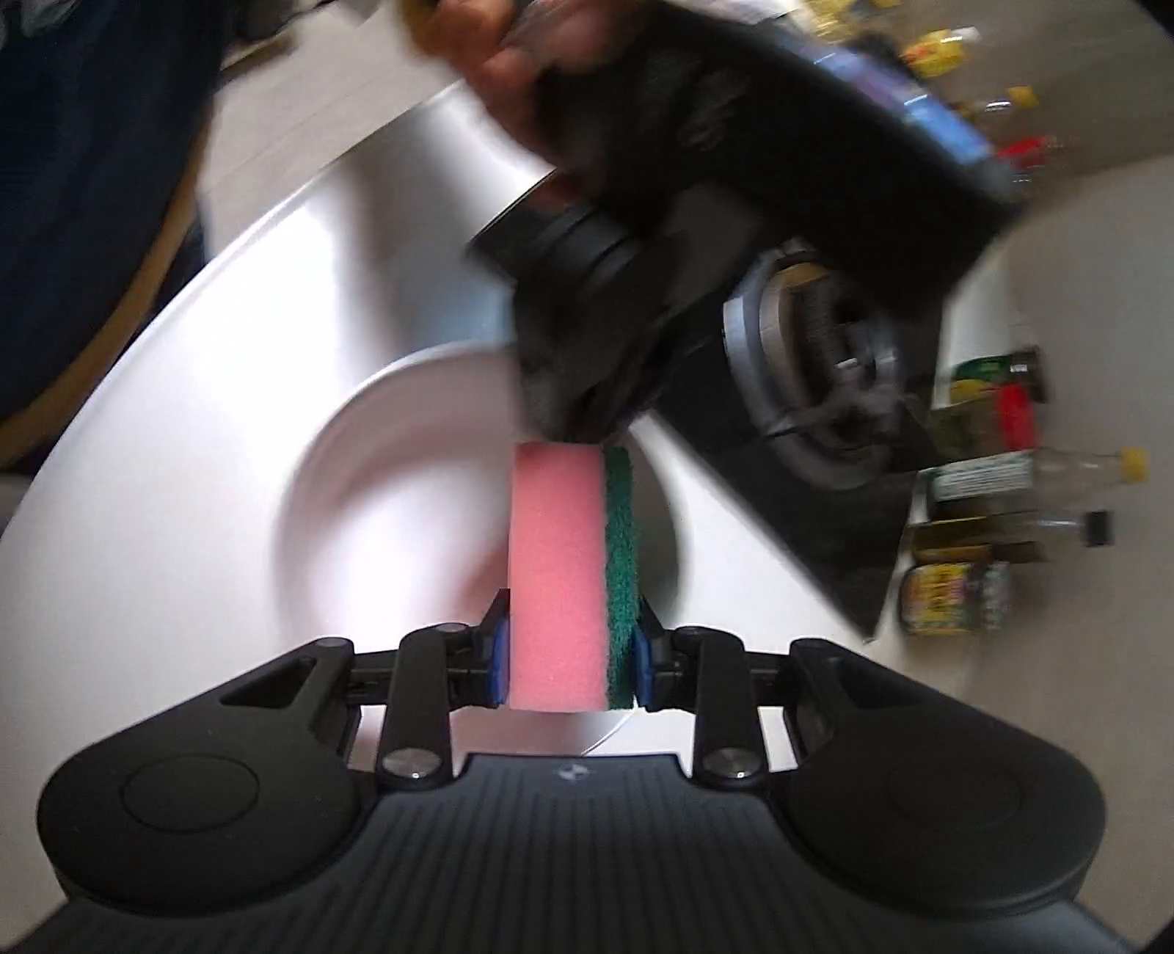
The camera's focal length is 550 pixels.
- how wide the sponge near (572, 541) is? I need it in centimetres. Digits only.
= 2.8
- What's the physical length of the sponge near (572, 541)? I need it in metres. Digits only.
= 0.063
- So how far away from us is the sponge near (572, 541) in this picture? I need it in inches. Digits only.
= 4.9
